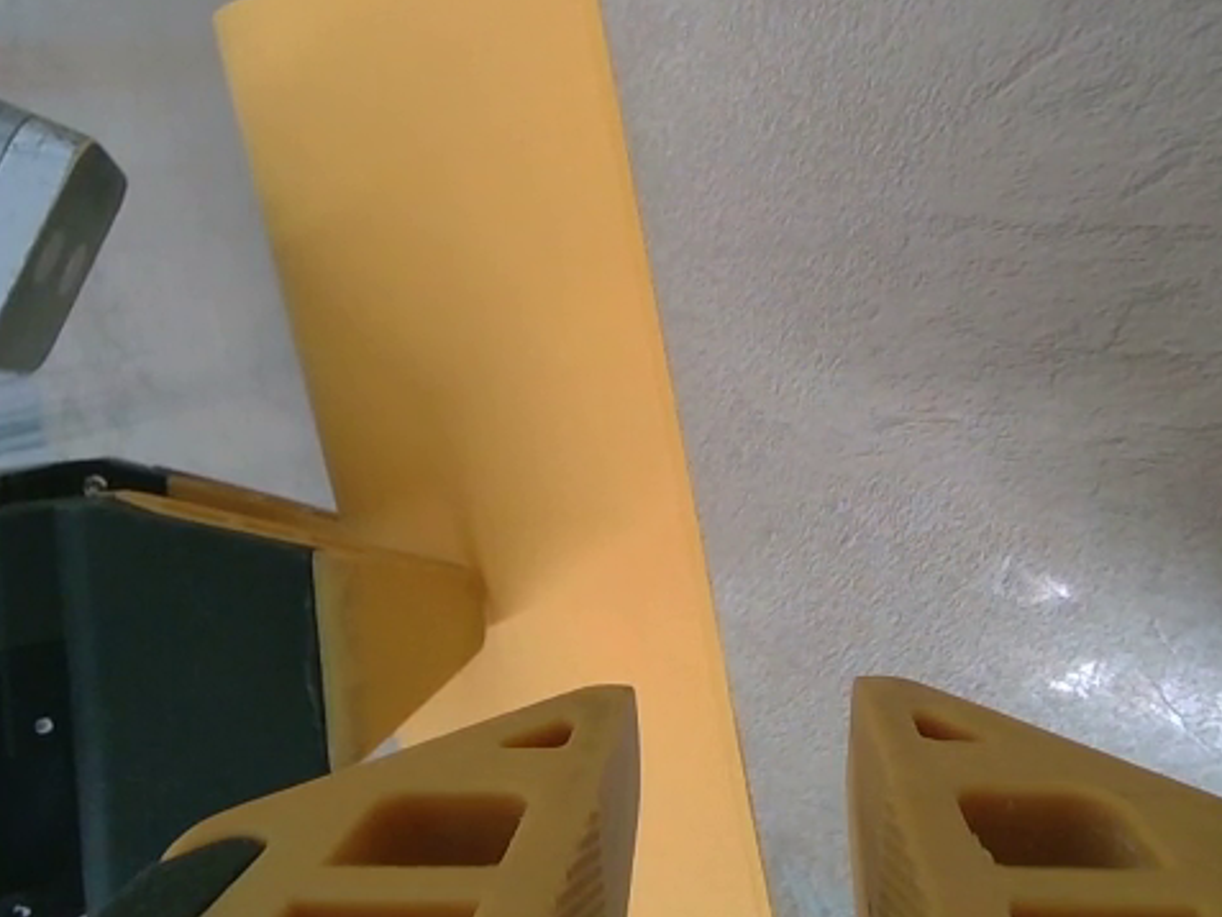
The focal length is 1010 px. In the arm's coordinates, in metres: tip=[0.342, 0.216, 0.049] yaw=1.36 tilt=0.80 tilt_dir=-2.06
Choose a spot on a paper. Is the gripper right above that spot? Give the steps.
Paper: at (423, 85)
Going straight down, the gripper lands at: (977, 587)
Error right in the image ≈ -0.121 m
Error up in the image ≈ 0.058 m
Image right, in the arm's axes = (cos(yaw), sin(yaw)) = (cos(1.36), sin(1.36)) = (0.209, 0.978)
Image up, in the arm's axes = (-sin(yaw), cos(yaw)) = (-0.978, 0.209)
Move = error right · image right + error up · image up = -0.121 · (0.209, 0.978) + 0.058 · (-0.978, 0.209) = (-0.082, -0.106) m
New position = tip + move = (0.342, 0.216) + (-0.082, -0.106) = (0.260, 0.110) m
Distance to move = √((-0.082)² + (-0.106)²) = 0.134 m
Lined up (within 0.02 m)? 0.134 ≥ 0.02, so no
